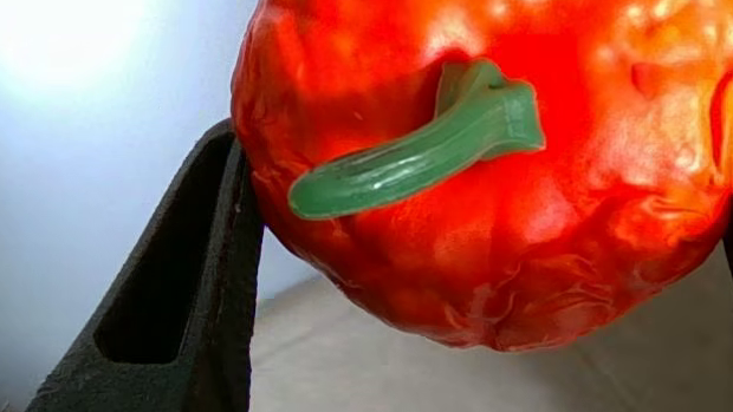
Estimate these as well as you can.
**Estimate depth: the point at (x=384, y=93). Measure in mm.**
about 89 millimeters

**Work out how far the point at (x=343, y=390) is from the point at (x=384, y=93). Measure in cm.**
about 105.8 centimeters

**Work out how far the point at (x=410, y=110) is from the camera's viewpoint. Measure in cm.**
about 8.9 centimeters

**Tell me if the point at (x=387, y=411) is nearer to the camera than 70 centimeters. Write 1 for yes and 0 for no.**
0

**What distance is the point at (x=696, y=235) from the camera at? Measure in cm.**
about 9.1 centimeters

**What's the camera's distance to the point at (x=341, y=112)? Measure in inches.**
about 3.6 inches

